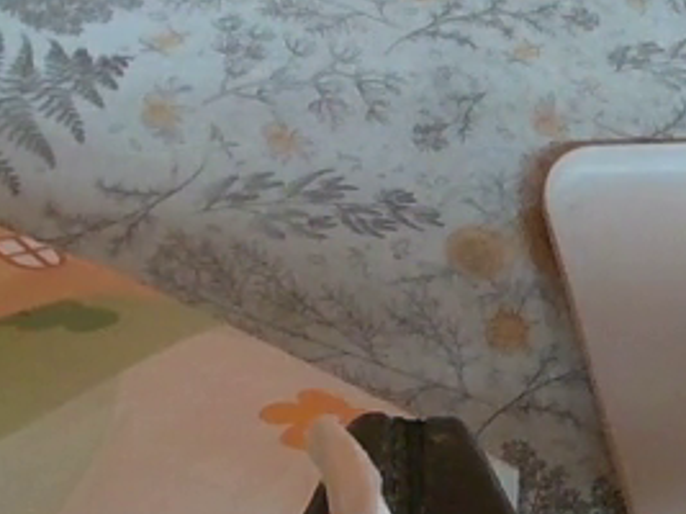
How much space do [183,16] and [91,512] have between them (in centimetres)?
30.9

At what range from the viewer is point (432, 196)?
46.8 centimetres

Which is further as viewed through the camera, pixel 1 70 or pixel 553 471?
pixel 1 70

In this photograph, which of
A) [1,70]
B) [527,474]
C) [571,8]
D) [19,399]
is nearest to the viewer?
[19,399]

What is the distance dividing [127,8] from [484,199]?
0.199m

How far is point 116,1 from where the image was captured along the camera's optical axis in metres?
0.492

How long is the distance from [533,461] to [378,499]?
0.354m

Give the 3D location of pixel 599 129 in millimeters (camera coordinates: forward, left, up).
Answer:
(506, -132, 65)

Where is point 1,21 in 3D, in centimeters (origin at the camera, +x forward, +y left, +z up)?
(47.4, 16.3, 11.2)

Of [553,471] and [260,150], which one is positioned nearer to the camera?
[553,471]

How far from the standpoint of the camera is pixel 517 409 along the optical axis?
1.395ft

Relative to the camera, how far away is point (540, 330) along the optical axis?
445mm

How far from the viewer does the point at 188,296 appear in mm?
425

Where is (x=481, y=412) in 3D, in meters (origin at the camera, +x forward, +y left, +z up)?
(0.423, -0.057, -0.063)

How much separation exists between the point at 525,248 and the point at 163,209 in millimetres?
164

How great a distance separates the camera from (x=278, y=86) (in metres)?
0.483

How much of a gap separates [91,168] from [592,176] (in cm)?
23.6

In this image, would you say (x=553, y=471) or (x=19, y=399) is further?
(x=553, y=471)

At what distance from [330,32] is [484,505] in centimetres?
45.0

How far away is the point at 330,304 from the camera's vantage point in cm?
43.4

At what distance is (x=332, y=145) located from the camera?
47.2 centimetres

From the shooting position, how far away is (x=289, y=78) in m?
0.487

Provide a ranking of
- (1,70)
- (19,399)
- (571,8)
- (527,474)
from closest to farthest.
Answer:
(19,399), (527,474), (1,70), (571,8)
